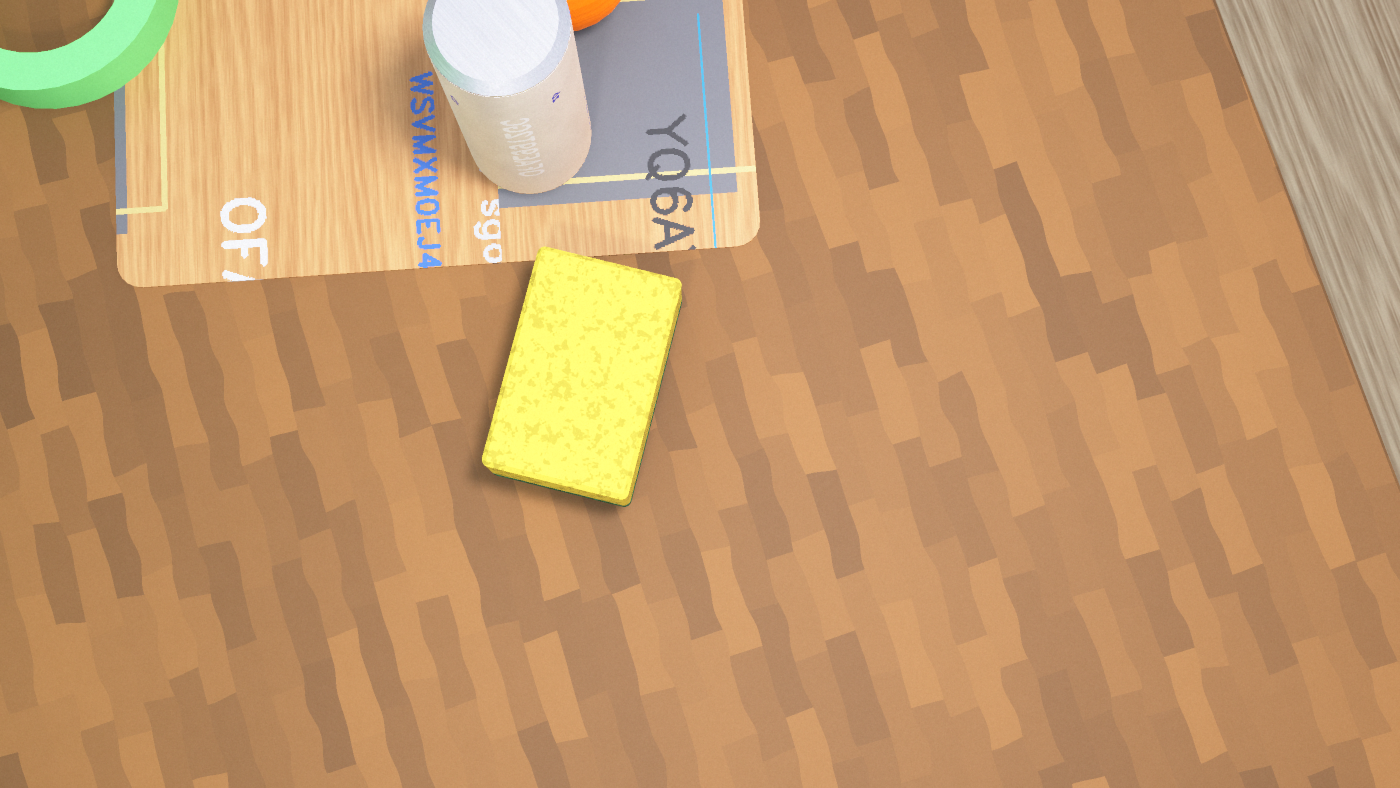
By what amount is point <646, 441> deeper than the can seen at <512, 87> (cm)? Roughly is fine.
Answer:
about 11 cm
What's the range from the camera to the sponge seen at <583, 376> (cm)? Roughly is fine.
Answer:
about 67 cm
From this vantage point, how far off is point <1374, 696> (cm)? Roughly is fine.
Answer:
about 69 cm
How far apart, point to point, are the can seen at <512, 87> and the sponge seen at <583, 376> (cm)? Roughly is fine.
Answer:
about 13 cm
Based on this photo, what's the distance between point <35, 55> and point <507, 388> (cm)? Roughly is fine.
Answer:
about 25 cm
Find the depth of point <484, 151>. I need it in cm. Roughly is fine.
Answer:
about 67 cm
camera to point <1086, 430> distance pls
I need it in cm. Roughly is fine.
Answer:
about 71 cm
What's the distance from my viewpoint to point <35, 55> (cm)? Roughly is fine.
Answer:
about 70 cm
